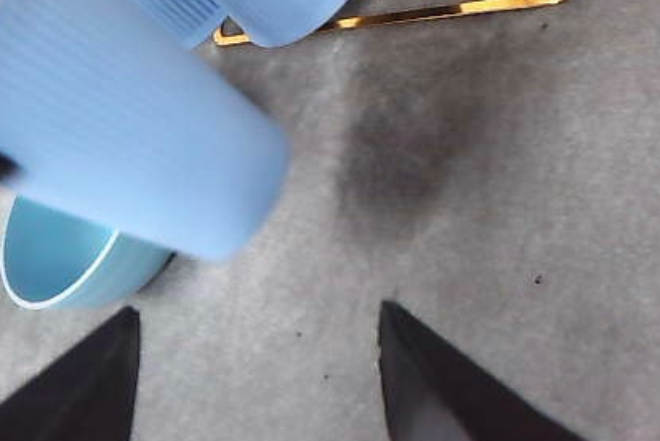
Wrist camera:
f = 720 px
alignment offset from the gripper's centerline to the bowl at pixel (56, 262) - left: 11.4 cm / down: 13.5 cm
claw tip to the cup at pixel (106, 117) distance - 9.6 cm
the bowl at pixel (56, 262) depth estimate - 41.5 cm
